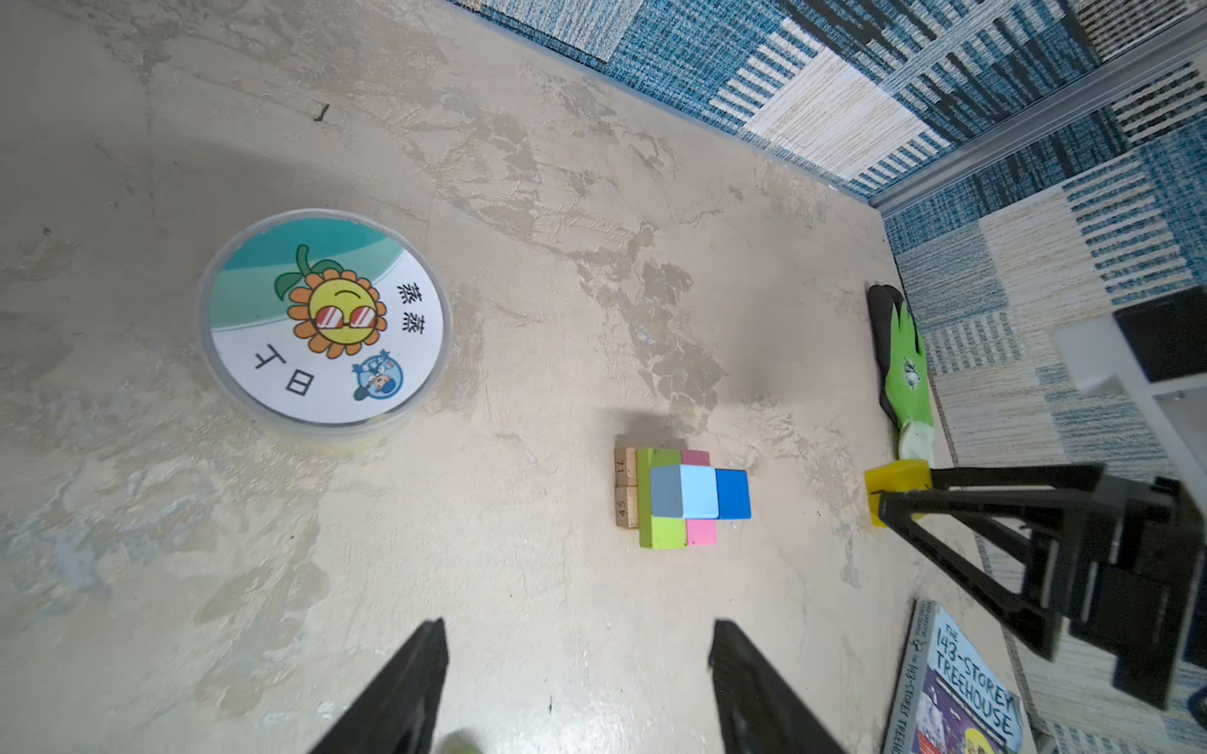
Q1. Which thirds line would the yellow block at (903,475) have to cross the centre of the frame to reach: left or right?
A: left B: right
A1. A

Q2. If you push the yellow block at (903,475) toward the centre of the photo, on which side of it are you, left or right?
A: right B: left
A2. A

